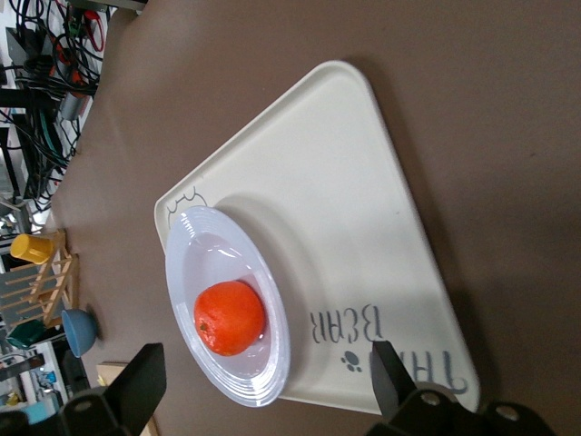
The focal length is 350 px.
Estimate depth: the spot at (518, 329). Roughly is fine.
21 centimeters
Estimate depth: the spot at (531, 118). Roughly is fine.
18 centimeters
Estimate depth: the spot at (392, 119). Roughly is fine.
24 centimeters
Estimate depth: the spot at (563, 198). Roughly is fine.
18 centimeters
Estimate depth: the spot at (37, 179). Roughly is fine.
97 centimeters
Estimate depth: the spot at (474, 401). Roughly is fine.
23 centimeters
